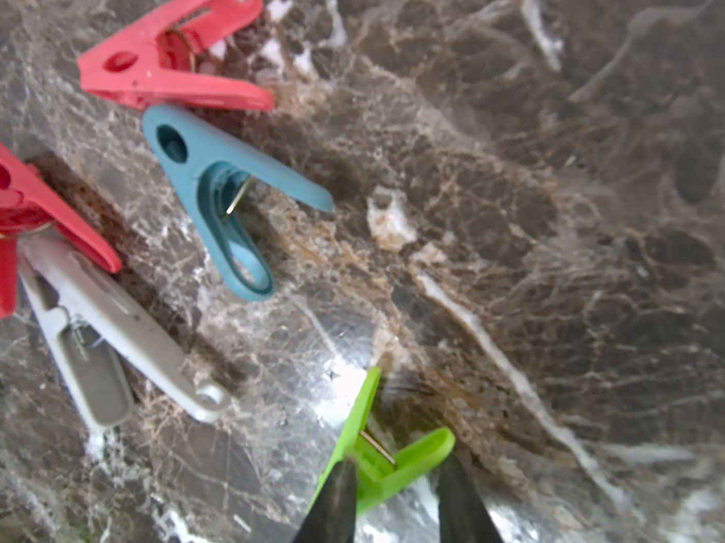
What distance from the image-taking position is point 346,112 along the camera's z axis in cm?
9.9

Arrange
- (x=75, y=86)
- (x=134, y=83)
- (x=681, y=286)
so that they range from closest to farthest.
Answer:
(x=681, y=286) → (x=134, y=83) → (x=75, y=86)

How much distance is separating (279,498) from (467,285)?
8.9cm

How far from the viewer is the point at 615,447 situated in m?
0.085

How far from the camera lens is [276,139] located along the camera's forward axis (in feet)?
0.347

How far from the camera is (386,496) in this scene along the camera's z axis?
0.316ft

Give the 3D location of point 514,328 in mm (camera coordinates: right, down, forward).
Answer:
(42, 14, 90)

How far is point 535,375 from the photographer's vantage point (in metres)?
0.089

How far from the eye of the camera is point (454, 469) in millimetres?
84

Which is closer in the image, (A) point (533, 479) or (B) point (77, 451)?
(A) point (533, 479)

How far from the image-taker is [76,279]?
0.115 metres

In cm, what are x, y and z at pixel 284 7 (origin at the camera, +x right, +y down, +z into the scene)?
(-2.1, -6.9, 10.2)

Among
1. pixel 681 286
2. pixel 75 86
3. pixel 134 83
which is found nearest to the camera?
pixel 681 286

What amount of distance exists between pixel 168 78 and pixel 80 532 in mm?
156

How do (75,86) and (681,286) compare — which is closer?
(681,286)

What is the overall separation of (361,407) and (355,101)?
0.266 feet

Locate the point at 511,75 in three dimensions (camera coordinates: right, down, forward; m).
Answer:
(0.038, -0.047, 0.086)

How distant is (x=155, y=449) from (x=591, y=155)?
0.161 meters

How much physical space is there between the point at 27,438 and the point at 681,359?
0.723 ft

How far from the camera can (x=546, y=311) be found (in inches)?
3.44

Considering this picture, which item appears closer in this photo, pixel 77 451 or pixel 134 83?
pixel 134 83

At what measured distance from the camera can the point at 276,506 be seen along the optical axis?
115mm

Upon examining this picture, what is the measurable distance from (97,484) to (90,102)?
12.5cm
